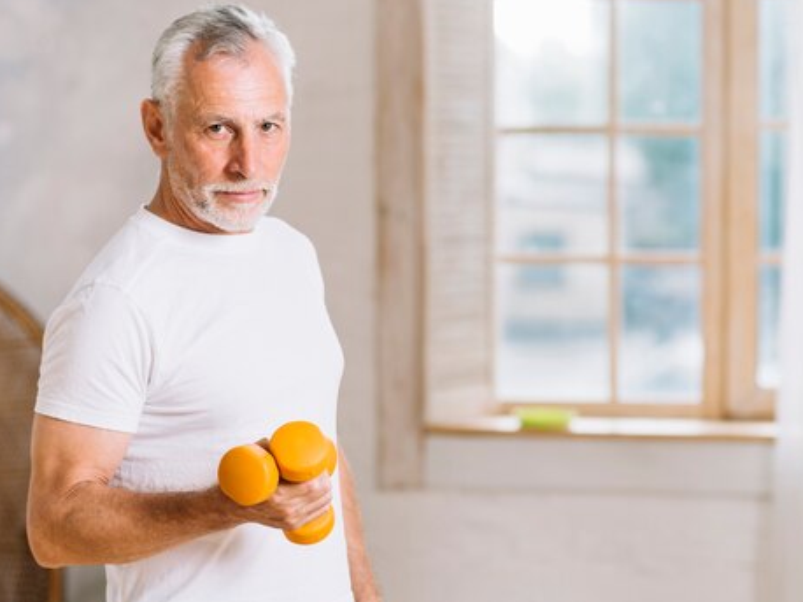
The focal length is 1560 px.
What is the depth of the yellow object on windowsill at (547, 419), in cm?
367.0
